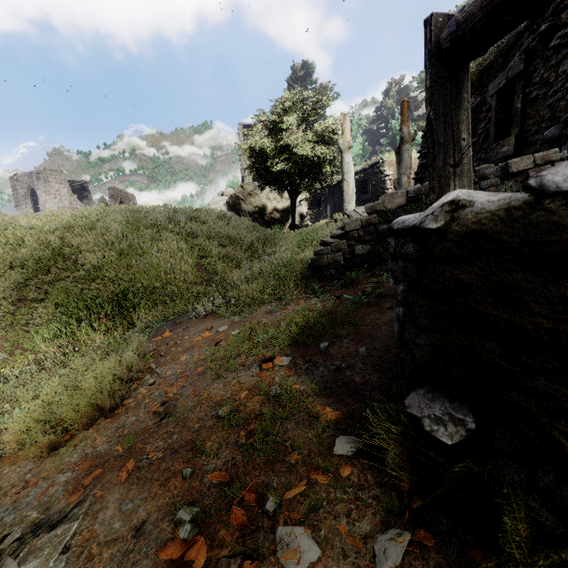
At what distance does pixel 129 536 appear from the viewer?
1136 mm

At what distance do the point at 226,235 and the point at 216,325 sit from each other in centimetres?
564

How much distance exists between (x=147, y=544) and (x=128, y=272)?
204 inches

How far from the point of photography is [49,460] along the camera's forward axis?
1.79 m

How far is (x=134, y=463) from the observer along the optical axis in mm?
1523

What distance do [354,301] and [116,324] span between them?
389 cm

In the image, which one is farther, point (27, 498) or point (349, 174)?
point (349, 174)

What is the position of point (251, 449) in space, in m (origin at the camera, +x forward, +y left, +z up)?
(1.35, 0.15, -0.79)

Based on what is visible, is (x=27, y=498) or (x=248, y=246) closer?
(x=27, y=498)

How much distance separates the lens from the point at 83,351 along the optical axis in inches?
151

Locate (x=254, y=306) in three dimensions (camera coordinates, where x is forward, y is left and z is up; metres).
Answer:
(3.62, 0.38, -0.29)

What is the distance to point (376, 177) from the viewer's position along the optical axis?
16438 millimetres

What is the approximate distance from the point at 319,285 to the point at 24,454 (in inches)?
119

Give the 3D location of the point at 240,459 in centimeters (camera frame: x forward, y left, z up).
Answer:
(134, 20, -82)

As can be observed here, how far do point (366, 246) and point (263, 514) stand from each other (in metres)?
3.23

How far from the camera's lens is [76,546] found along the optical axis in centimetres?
117

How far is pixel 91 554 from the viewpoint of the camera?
3.65 feet

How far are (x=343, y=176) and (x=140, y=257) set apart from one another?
1057 cm

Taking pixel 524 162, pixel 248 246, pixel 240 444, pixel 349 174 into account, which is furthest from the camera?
pixel 349 174

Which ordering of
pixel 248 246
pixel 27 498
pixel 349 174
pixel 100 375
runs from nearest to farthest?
pixel 27 498, pixel 100 375, pixel 248 246, pixel 349 174

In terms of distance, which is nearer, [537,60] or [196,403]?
[196,403]

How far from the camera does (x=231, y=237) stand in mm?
8477

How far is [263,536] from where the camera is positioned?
0.99 meters
